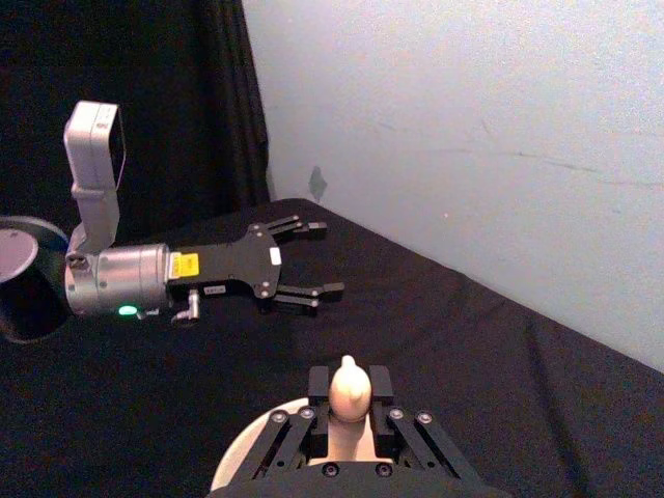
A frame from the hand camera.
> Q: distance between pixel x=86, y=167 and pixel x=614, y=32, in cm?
41.3
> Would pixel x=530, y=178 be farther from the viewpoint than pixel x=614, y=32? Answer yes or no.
yes
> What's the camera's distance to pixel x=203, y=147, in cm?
91.7
